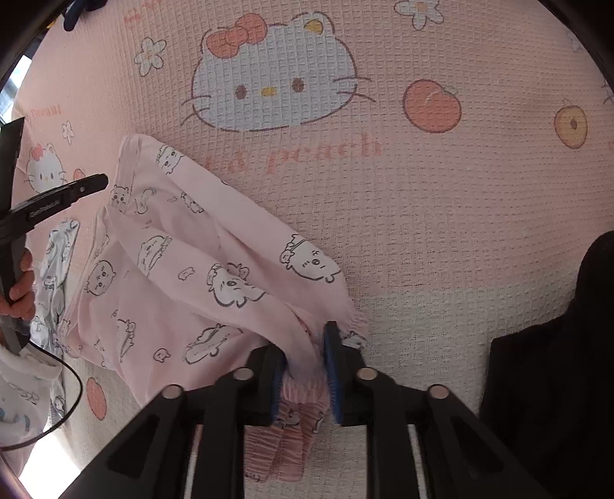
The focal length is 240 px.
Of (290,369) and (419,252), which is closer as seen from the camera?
(290,369)

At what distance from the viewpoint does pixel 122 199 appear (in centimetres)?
18.6

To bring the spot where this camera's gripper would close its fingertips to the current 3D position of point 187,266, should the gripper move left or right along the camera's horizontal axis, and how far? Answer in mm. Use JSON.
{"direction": "left", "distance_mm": 74}

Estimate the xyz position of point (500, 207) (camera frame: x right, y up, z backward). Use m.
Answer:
(0.150, 0.039, -0.136)

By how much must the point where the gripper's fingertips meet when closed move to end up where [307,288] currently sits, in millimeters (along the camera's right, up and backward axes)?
(-1, 19, -8)

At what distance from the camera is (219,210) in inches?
6.51

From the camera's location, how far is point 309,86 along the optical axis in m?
0.180

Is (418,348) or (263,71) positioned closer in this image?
(418,348)

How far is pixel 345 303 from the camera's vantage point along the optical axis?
132mm

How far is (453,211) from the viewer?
14.5 cm

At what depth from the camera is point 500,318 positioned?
4.49 inches

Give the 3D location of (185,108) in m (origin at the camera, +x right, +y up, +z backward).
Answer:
(-0.133, 0.162, -0.195)

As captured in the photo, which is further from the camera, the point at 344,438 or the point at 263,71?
the point at 263,71

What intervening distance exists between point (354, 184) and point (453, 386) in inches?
6.06

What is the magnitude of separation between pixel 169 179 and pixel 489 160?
11.51 inches

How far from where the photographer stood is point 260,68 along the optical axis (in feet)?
0.561

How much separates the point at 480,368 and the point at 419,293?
2.64 inches

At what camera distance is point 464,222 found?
0.463 ft

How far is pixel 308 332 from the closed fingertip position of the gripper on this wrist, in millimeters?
20

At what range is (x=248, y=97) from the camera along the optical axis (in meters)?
0.189

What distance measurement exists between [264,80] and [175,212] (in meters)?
0.150

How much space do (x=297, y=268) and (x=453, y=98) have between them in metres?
0.213

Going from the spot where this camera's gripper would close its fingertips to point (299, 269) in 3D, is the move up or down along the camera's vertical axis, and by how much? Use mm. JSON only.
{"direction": "up", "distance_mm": 30}

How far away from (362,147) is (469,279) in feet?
0.425

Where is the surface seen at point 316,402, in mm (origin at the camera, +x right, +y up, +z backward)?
(5, -79, -113)
